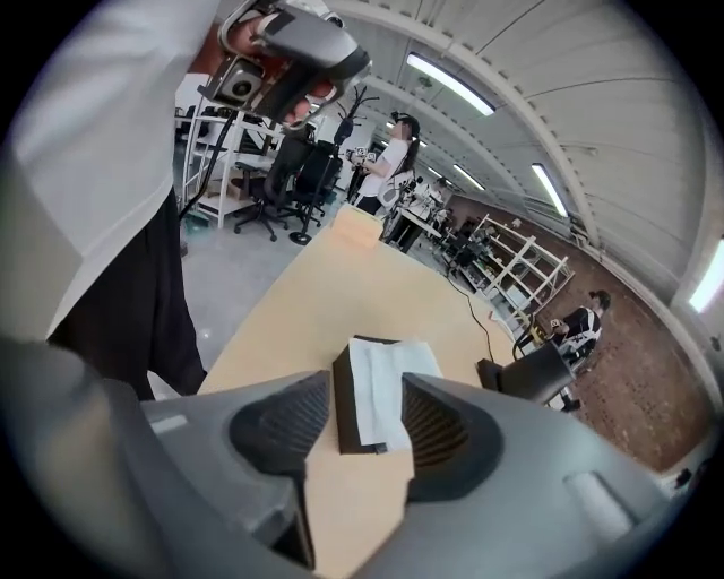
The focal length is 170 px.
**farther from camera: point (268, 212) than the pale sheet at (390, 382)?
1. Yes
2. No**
1

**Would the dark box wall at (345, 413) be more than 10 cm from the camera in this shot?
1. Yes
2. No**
1

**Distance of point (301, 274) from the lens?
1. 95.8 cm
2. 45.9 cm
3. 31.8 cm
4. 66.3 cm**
3

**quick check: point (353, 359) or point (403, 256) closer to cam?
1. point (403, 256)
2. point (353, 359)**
2

